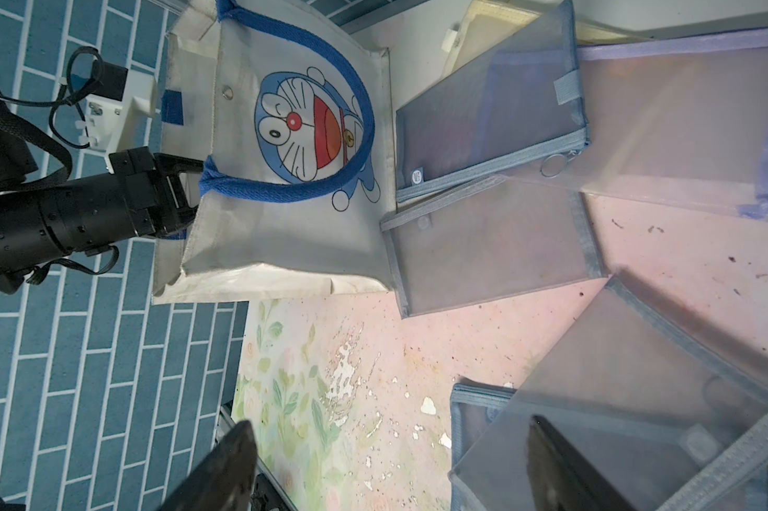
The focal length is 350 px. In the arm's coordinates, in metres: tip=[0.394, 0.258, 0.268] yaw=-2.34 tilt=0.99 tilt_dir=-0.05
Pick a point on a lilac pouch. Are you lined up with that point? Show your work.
Lilac pouch: at (689, 125)
Where the gripper would land if lowered straight down: (619, 358)
Gap right in the picture ≈ 0.063 m
Gap up in the picture ≈ 0.155 m
Picture right, in the arm's axes = (cos(yaw), sin(yaw)) = (cos(-2.34), sin(-2.34)) = (-0.696, -0.718)
Picture up, in the arm's axes = (-sin(yaw), cos(yaw)) = (0.718, -0.696)
Move = gap right × picture right + gap up × picture up = 0.063 × (-0.696, -0.718) + 0.155 × (0.718, -0.696) = (0.067, -0.153) m
Target = tip + move = (0.394, 0.258) + (0.067, -0.153) = (0.461, 0.105) m
Distance to move = √(0.067² + (-0.153)²) = 0.167 m
Lined up (within 0.02 m)? 0.167 ≥ 0.02, so no
